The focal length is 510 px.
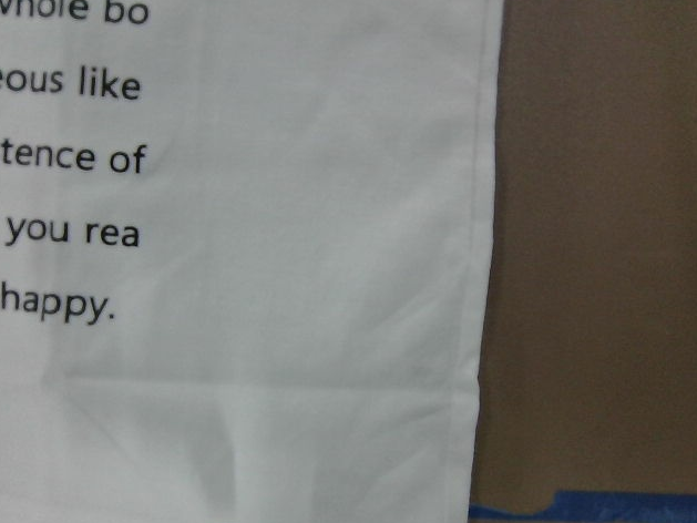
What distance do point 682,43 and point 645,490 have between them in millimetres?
137

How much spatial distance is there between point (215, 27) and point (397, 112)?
0.060 meters

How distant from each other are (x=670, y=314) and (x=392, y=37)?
120 millimetres

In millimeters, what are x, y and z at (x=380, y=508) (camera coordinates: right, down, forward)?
(10, 76, 158)

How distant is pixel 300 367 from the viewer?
15.7 centimetres

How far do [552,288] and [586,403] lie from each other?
0.037 m

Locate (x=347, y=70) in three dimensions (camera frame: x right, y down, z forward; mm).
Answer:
(0, -57, 154)

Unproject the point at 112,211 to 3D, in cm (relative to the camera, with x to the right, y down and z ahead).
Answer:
(-7.2, -1.5, 15.5)

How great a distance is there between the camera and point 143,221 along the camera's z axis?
0.156 metres

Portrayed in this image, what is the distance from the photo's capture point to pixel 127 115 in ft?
0.506

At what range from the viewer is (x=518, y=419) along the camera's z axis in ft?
0.519

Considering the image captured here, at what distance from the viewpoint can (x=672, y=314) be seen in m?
0.157

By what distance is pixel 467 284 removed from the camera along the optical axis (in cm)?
15.5

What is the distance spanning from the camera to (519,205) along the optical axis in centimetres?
15.6

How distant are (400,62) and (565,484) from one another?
0.456ft

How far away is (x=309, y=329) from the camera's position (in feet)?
0.513

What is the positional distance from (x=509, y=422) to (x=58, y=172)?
15.7cm

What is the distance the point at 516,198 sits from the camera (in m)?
0.156
